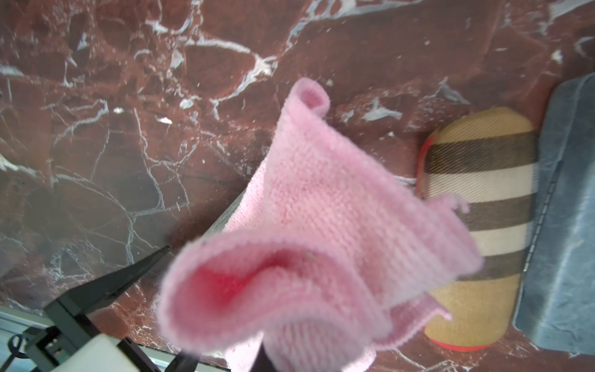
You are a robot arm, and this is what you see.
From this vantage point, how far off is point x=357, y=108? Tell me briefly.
The photo places point x=357, y=108 at a depth of 15.4 centimetres.
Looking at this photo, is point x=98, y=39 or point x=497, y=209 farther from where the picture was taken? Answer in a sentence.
Of point x=98, y=39 and point x=497, y=209, the more remote from the camera is point x=98, y=39.
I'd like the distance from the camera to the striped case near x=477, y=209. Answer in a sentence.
The z-distance from the camera to the striped case near x=477, y=209 is 12.0 centimetres.
